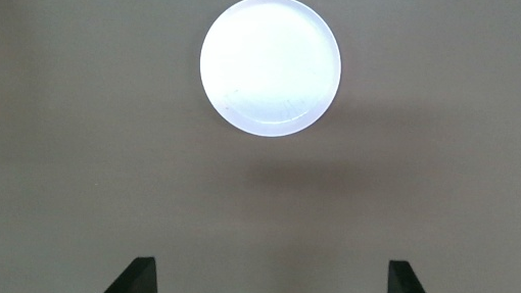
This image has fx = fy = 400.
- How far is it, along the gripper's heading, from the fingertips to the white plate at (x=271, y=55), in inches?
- approx. 14.9 in
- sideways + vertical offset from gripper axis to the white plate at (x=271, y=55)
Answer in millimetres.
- 26 mm left, 111 mm up
